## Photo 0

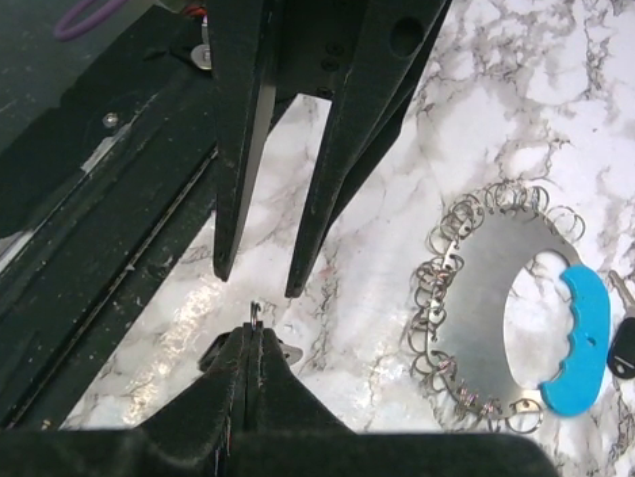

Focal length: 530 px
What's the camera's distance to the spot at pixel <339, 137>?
About 5.8 inches.
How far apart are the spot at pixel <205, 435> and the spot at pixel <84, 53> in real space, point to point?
About 17.2 inches.
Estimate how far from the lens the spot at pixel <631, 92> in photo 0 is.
About 20.6 inches.
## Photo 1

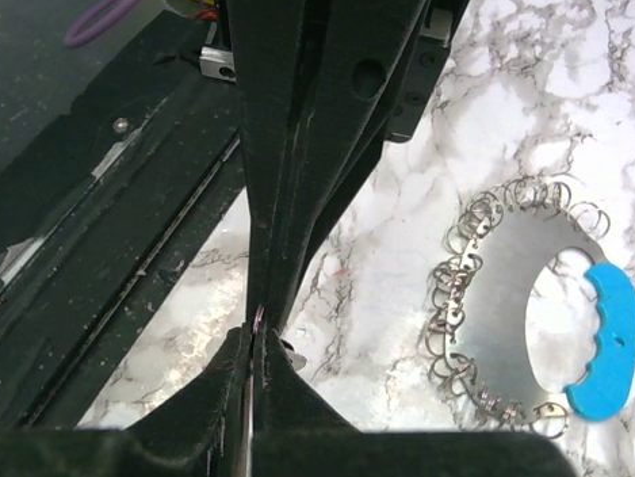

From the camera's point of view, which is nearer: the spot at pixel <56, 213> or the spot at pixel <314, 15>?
The spot at pixel <314, 15>.
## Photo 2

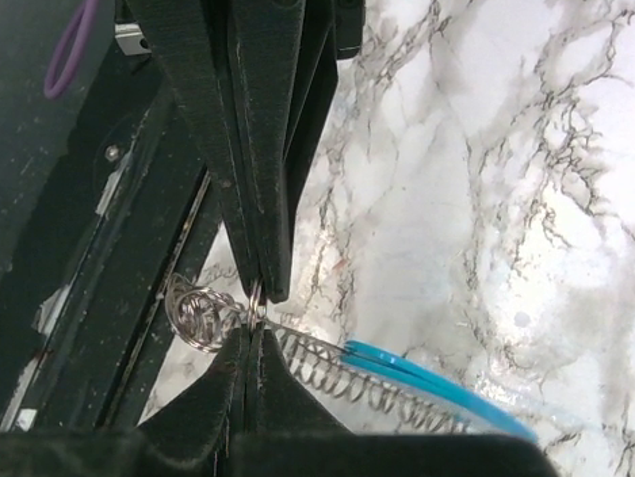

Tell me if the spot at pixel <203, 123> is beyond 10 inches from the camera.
No.
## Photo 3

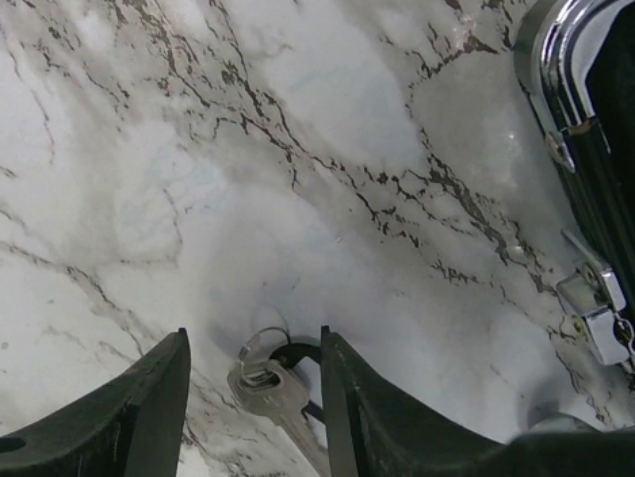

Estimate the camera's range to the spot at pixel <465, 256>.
About 5.5 inches.
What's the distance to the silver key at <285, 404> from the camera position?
About 6.5 inches.
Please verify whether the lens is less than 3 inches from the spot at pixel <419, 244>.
No.
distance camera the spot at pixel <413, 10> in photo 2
About 15.8 inches.
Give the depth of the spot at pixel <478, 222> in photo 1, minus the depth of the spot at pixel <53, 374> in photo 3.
8.7 inches.
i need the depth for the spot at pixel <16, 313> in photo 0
About 12.3 inches.
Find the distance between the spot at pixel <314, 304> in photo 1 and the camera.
About 13.5 inches.
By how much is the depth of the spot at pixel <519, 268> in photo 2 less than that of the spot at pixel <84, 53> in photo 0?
4.1 inches.
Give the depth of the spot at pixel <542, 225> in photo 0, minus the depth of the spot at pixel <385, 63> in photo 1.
11.6 inches.
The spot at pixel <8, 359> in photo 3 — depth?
About 6.9 inches.
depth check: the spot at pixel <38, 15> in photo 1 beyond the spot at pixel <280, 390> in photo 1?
Yes.
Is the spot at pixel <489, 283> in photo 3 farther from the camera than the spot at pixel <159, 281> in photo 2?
No.
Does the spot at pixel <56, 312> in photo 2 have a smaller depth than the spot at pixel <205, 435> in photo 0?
No.
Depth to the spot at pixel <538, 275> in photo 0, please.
About 15.6 inches.
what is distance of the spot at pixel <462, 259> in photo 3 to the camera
About 5.5 inches.
